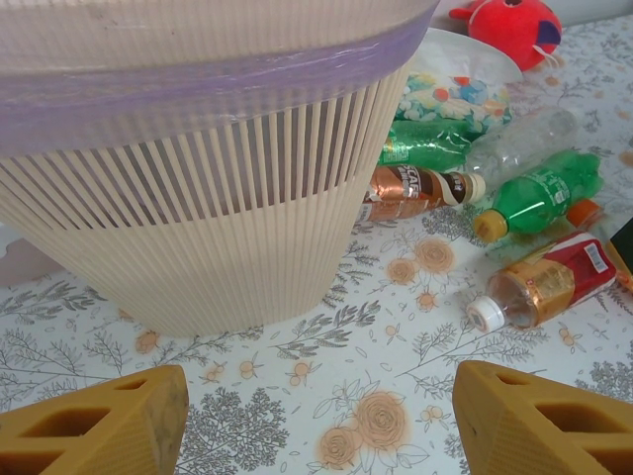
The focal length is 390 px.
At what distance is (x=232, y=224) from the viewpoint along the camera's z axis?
0.191 metres

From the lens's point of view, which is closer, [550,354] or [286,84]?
[286,84]

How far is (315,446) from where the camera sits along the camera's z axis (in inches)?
12.17

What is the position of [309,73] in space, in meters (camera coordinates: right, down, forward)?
(-0.001, -0.053, 0.125)

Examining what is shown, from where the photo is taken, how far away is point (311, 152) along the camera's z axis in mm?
163

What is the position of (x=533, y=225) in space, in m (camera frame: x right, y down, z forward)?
(0.221, -0.013, 0.386)

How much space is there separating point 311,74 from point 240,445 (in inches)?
11.39

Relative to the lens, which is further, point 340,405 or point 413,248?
point 413,248

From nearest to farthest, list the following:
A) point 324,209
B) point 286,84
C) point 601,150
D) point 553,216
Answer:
point 286,84 → point 324,209 → point 553,216 → point 601,150

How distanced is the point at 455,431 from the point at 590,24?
728 mm

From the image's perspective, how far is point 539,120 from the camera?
0.450 m

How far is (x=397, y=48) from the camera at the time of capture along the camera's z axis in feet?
0.435

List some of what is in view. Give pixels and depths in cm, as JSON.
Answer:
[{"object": "brown bottle", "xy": [415, 188], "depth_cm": 38.6}, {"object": "patterned packet", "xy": [455, 94], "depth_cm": 45.7}]

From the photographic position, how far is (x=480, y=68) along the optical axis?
0.456m

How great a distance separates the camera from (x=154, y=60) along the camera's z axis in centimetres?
10.8

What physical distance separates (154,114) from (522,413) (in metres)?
0.123

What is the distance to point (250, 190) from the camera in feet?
0.562

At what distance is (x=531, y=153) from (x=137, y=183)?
0.425 m
